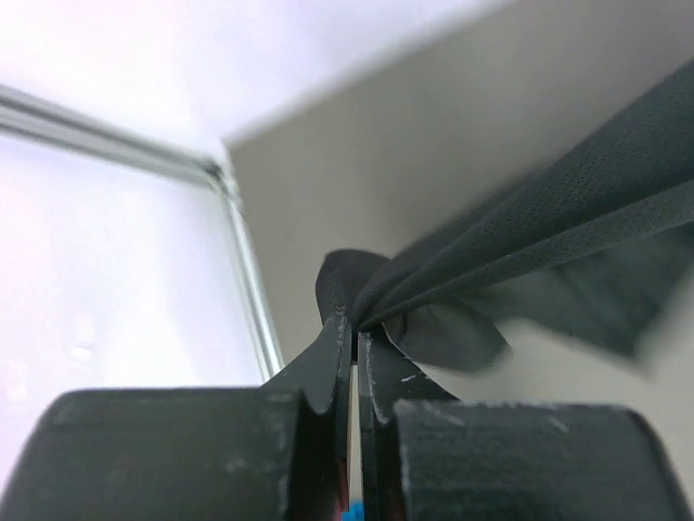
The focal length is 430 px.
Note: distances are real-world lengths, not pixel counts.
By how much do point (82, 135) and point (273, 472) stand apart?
1.587ft

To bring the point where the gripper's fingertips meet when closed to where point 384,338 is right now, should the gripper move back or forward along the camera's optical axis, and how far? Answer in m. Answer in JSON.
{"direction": "back", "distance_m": 0.039}

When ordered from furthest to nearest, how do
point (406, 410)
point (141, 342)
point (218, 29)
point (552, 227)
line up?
point (141, 342)
point (218, 29)
point (552, 227)
point (406, 410)

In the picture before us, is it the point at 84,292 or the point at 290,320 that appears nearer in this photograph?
the point at 84,292

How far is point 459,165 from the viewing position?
1.468 ft

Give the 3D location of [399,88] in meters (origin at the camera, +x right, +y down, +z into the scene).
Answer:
(0.053, -0.194, 0.475)

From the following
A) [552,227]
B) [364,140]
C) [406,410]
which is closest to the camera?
[406,410]

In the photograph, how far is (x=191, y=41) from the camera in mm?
356

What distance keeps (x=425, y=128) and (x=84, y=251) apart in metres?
0.368

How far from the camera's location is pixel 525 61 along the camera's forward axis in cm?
42.5

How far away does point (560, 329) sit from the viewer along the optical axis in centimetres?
38.4

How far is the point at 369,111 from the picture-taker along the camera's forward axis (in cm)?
48.8

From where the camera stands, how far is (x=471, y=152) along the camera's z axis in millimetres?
443

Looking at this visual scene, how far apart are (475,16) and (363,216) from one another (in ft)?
0.783

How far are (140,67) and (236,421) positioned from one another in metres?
0.420

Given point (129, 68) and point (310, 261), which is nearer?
point (129, 68)

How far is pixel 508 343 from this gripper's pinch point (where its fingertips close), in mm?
316

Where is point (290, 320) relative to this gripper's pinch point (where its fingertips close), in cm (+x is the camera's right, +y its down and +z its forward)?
(-7.7, 5.4, 37.0)

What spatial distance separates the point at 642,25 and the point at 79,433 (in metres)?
0.512

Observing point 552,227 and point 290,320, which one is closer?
point 552,227

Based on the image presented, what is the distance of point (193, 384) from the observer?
1.552ft

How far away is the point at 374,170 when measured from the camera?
0.484 meters

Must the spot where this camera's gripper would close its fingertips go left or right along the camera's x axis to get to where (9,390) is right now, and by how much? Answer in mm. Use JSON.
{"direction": "left", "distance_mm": 260}

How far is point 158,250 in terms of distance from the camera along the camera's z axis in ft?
1.596

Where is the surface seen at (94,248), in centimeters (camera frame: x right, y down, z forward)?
(-25.4, -1.3, 41.3)

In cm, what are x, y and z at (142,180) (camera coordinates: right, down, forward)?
(-24.6, -9.4, 49.3)
